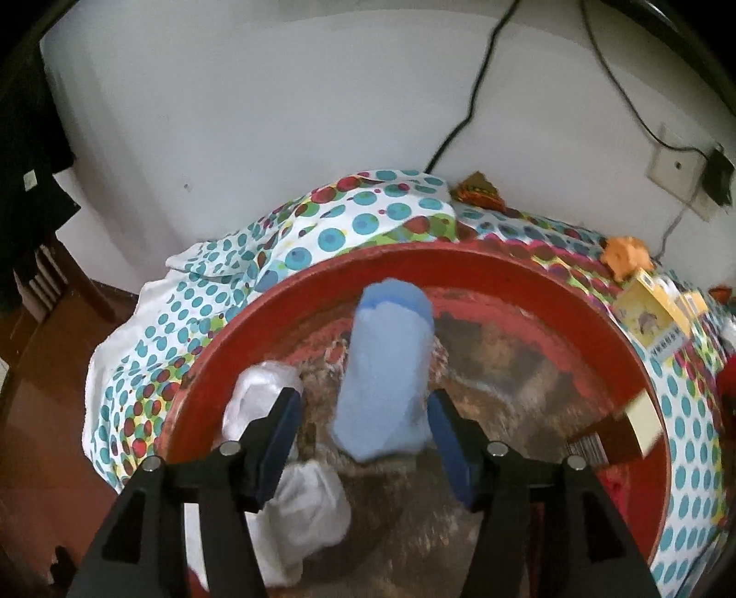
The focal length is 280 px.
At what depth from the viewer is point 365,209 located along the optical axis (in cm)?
26.3

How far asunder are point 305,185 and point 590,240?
41.0 cm

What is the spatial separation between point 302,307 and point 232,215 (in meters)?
0.387

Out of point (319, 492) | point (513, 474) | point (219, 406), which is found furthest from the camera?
point (219, 406)

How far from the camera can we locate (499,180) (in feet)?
0.960

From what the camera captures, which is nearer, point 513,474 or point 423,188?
point 513,474

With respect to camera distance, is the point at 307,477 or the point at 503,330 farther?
the point at 503,330

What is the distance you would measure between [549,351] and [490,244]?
0.405 ft

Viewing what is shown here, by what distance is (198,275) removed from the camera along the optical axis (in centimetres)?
46.8

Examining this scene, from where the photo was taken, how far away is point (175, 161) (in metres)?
0.388

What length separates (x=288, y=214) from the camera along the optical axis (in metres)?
0.363

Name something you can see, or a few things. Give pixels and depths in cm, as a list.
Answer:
- red basin (460, 262): 20.6 cm
- blue sock (387, 368): 13.6 cm

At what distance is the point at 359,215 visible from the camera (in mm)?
260

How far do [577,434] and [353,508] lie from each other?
158 mm

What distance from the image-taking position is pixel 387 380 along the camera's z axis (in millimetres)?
132

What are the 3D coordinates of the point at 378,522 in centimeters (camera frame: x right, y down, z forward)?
(0.8, 11.4, 12.7)

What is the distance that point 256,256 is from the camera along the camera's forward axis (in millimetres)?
333

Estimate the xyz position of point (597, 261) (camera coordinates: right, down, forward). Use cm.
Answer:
(27.9, -6.6, 24.7)
